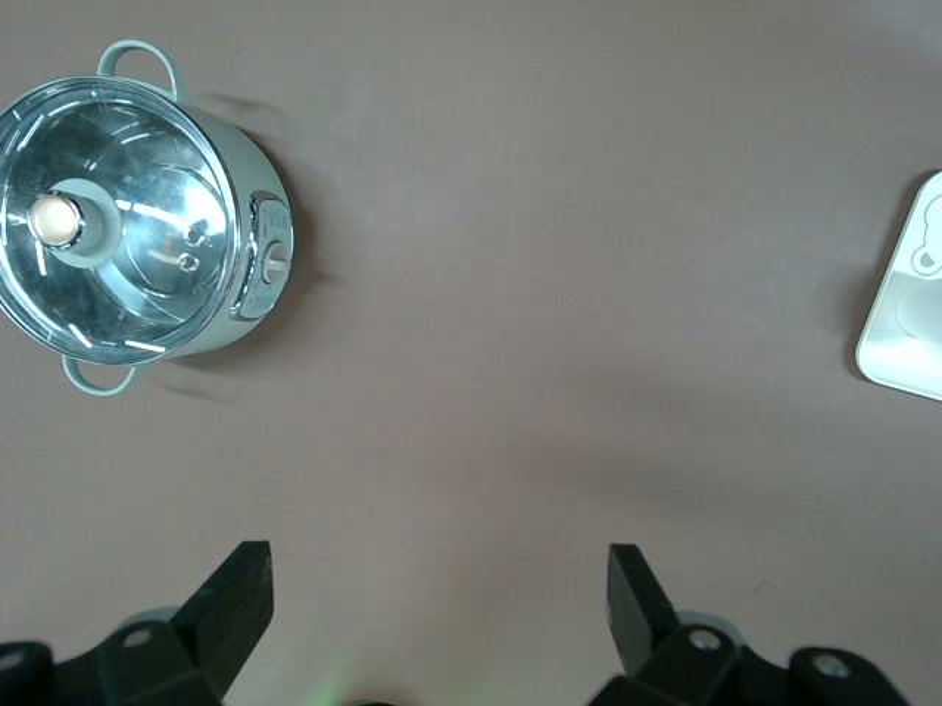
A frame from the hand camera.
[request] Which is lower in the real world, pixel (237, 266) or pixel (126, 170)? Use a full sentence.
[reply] Of pixel (237, 266) and pixel (126, 170), pixel (126, 170) is lower.
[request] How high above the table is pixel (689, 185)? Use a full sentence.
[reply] Pixel (689, 185) is 0.0 cm above the table.
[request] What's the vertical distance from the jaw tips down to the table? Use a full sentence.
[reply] The tool tip's height over the table is 45.8 cm.
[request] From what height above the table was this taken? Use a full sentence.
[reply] The camera is 61.0 cm above the table.
